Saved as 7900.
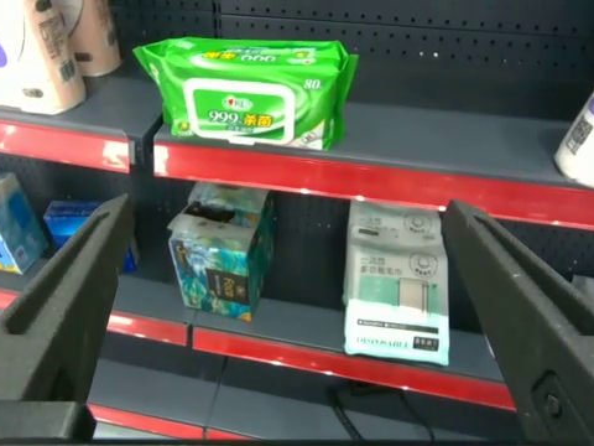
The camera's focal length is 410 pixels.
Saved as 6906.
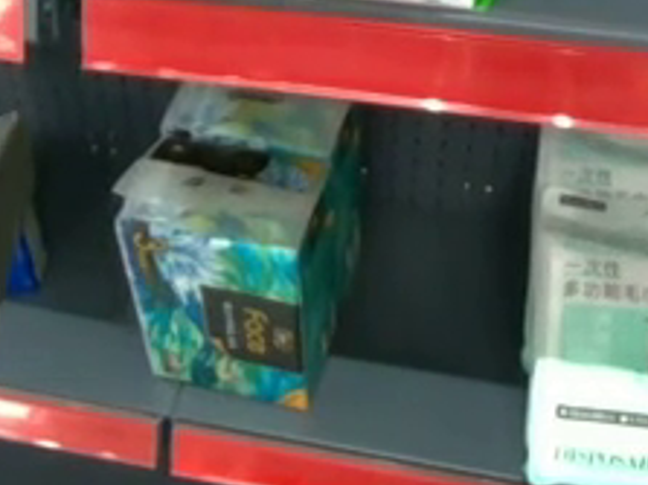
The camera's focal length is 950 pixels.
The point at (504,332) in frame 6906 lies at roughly 32 inches from the camera.
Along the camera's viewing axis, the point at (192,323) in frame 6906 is 27 inches out.
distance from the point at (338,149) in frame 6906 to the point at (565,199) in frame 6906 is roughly 8 inches
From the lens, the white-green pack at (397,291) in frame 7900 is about 28 inches away.
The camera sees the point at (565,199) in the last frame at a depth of 30 inches.
